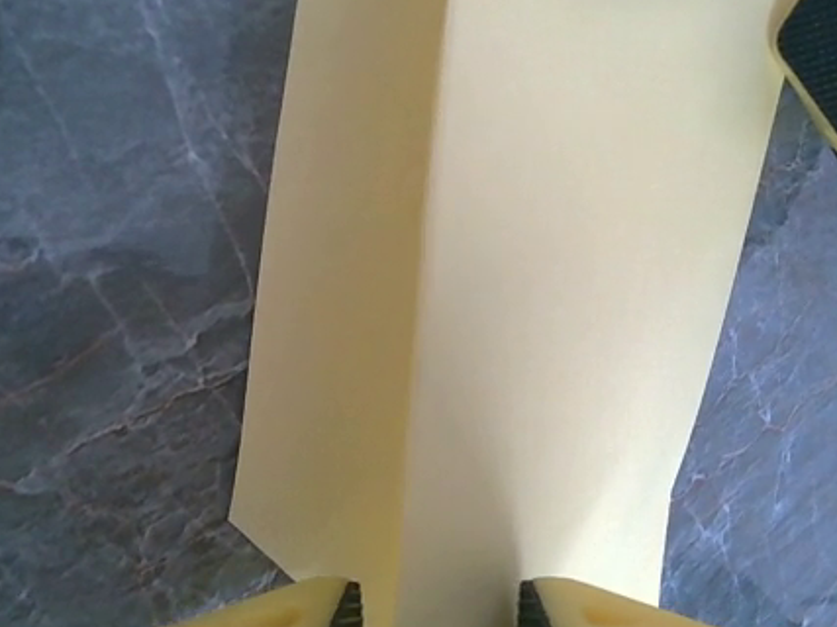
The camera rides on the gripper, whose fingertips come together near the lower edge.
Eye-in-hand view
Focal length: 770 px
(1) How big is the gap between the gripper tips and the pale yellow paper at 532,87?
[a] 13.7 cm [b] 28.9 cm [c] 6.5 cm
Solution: c
